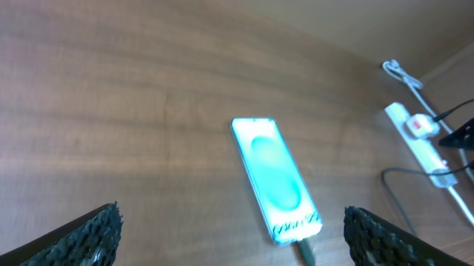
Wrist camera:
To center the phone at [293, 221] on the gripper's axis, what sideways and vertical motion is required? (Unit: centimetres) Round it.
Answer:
Right 6 cm; down 12 cm.
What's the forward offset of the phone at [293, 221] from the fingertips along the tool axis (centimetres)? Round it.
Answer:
11 cm.
